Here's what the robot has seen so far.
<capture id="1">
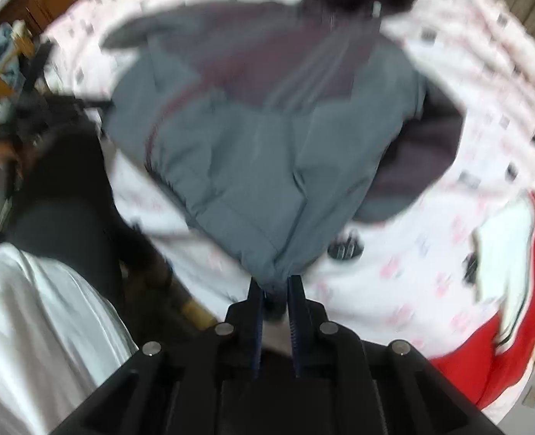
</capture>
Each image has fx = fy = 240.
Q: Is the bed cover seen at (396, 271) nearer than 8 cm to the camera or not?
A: nope
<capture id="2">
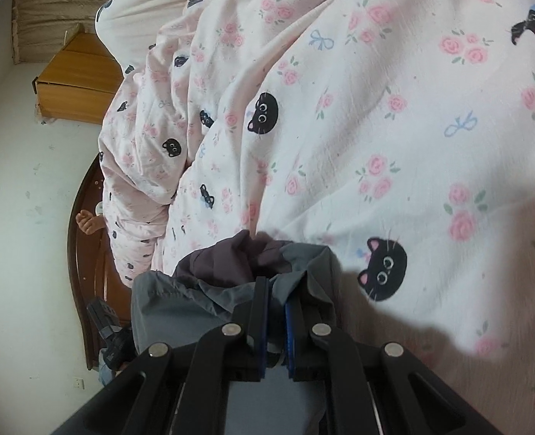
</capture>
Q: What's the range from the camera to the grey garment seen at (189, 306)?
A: 14.4 cm
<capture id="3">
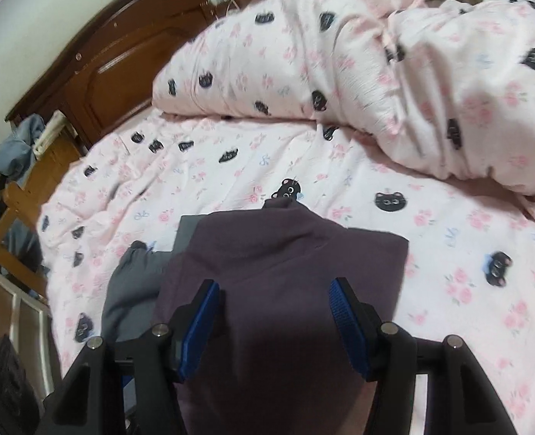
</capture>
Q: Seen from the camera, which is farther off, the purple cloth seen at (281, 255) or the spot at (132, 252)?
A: the spot at (132, 252)
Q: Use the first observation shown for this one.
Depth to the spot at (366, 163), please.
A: 17.8 cm
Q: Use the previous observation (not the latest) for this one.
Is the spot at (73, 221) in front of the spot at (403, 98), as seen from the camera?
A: nope
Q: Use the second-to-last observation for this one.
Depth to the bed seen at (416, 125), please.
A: 8.8 cm
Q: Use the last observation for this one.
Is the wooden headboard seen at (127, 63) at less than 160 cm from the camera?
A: yep
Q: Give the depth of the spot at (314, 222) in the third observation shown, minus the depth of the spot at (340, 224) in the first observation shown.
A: -2.4 cm
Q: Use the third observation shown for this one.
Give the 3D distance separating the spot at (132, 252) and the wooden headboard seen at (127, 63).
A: 94.4 cm
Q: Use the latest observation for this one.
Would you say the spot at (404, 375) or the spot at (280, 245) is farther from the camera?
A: the spot at (280, 245)
